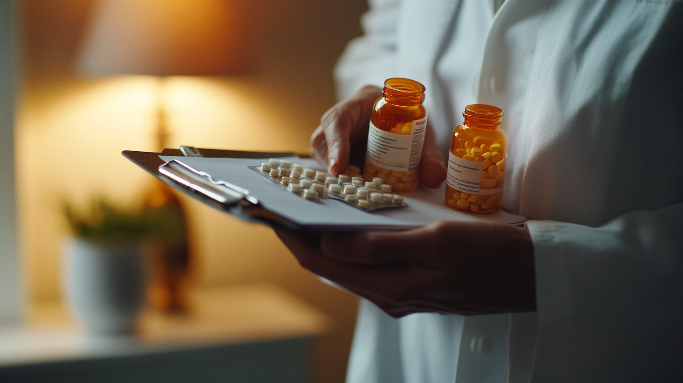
How far back from the lens is the white ceramic pot located at <105, 284>?
(A) 1790 mm (B) 967 mm (C) 522 mm
Answer: (B)
How far back from the lens is the clipboard located at <286, 206>?
(A) 263 mm (B) 847 mm (C) 472 mm (D) 1521 mm
Answer: (C)
How far back from the lens is the white paper sheet located at <335, 208>?
(A) 802 mm (B) 491 mm
Answer: (B)
